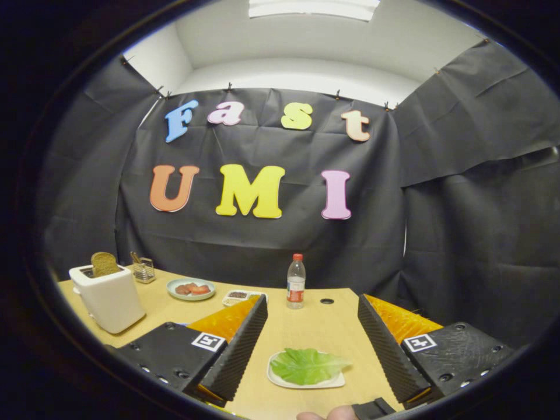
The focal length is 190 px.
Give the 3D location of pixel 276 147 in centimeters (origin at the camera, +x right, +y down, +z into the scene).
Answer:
(-3.5, -40.9, 102.4)

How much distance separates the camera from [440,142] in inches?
22.86

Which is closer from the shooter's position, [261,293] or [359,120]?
[261,293]

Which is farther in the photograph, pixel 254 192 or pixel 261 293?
pixel 254 192

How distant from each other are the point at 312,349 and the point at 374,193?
94.7 cm

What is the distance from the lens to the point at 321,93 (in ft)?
3.451

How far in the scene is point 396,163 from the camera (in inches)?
37.75

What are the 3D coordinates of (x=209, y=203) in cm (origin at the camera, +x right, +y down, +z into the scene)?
(-38.9, -3.9, 97.8)

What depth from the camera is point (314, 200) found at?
988 mm

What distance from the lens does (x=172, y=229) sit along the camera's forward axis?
0.936 meters

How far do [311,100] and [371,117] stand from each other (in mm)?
432

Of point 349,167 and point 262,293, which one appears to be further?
point 349,167

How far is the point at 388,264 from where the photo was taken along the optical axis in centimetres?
90.1

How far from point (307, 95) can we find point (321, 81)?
233 millimetres

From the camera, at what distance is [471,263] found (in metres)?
0.392

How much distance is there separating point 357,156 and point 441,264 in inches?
32.52

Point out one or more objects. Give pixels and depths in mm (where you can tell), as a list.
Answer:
- pale round plate [191,290]: 624 mm
- green lettuce leaf [308,365]
- small white dish [237,297]: 642 mm
- white toaster [109,298]
- clear water bottle [295,282]
- small wire rack [143,269]

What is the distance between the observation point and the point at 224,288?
74.6 cm
